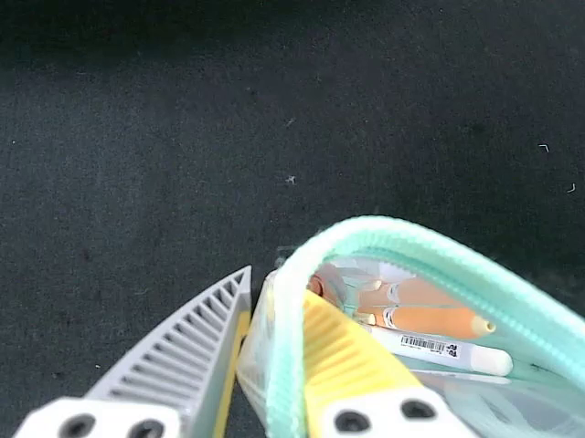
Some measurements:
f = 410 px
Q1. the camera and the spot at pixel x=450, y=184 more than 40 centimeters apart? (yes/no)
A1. No

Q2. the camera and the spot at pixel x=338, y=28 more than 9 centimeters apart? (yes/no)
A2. Yes

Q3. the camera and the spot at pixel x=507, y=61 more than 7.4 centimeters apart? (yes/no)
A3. Yes

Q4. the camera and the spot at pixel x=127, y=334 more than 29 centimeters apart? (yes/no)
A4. No

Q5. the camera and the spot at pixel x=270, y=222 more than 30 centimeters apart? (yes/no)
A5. No

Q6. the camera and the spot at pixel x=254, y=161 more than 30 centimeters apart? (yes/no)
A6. No

